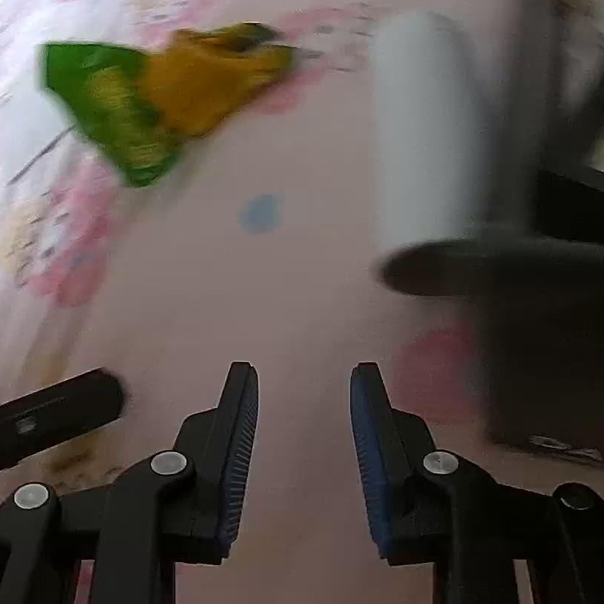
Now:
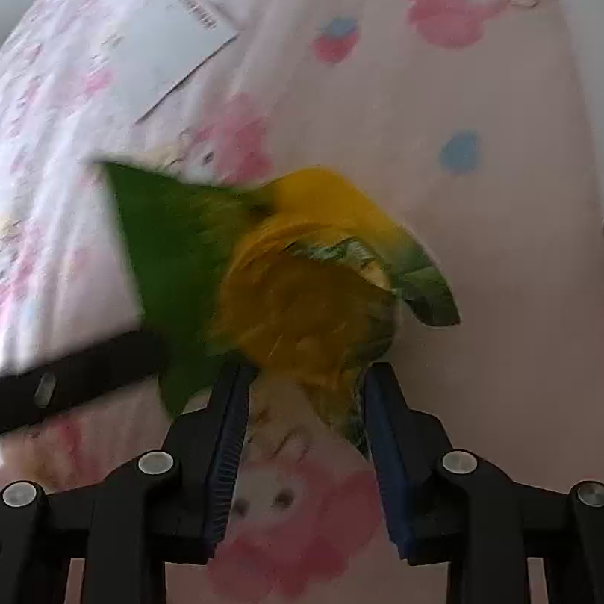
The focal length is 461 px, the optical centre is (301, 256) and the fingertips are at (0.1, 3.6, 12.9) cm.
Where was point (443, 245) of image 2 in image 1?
[235, 301]
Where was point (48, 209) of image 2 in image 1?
out of view
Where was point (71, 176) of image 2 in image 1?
out of view
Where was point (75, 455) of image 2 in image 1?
out of view
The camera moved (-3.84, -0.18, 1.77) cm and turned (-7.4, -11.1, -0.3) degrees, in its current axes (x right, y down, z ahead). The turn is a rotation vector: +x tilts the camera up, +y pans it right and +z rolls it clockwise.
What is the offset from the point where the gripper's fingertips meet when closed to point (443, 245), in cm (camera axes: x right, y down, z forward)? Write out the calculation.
Match in image 1: (235, 301)
Lens distortion: small
Corrected for the turn = (235, 301) rotated by (7.4, 11.1, 0.3) degrees = (325, 241)
Parallax in x = 325 - 443 = -118 px
Pixels from centre = 325 - 301 = 24 px
Depth = (focal length * move right - pixels from centre * move ahead) / parallax = (461 * (-3.84) - 24 * 1.77) / (-118) = (-1770.24 - 42.48) / (-118) = -1812.72 / (-118) = 15.4 cm
Right of the camera ~ 4.9 cm
Down from the camera ~ -0.4 cm
Offset = (right, down, depth) - fingertips = (4.9, -0.4, 15.4) - (0.1, 3.6, 12.9) = (4.8, -4.0, 2.5) cm
Between the fingers? no
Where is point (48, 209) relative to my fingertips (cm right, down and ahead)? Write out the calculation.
Match in image 1: out of view, so can't triangulate
Depth by eye ~ 29.1 cm
Right of the camera ~ -18.0 cm
Down from the camera ~ -3.3 cm
Offset = (right, down, depth) - fingertips = (-18.0, -3.3, 29.1) - (0.1, 3.6, 12.9) = (-18.1, -6.9, 16.2) cm
Between the fingers? no
